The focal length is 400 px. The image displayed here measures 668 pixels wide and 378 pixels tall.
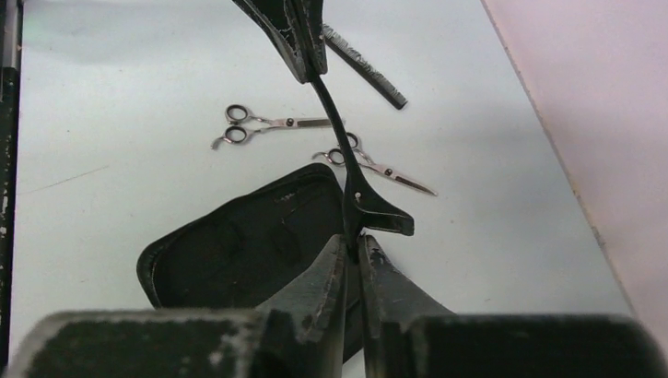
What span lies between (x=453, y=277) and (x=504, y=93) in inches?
14.06

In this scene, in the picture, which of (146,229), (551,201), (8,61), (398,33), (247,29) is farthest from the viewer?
(398,33)

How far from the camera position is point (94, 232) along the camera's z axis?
14.67 inches

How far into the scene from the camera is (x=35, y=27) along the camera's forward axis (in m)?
0.44

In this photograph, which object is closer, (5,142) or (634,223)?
(5,142)

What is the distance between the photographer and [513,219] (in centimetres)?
54.3

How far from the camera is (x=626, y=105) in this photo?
1.798 feet

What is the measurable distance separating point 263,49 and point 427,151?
10.24 inches

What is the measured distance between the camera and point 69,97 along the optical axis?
421mm

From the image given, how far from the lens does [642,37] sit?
52.2 cm

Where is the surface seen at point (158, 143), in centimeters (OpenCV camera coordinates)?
(-18.6, -4.8, 42.9)

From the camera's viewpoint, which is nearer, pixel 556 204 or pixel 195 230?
pixel 195 230

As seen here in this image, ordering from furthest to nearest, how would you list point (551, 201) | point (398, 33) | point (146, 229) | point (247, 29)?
point (398, 33)
point (551, 201)
point (247, 29)
point (146, 229)

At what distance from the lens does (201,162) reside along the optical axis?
43.5 centimetres

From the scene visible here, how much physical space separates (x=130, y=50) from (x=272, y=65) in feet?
0.54

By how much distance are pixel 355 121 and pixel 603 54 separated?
39.4cm

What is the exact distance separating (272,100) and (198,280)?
241mm

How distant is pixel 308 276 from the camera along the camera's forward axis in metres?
0.10

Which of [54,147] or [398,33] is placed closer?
[54,147]

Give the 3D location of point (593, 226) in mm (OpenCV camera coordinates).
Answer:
(407, 58, 596)

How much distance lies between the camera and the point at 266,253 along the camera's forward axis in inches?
15.54

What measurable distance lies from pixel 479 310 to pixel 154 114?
0.43 meters

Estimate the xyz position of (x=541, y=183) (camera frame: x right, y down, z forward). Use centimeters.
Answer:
(32.1, -0.9, 59.5)
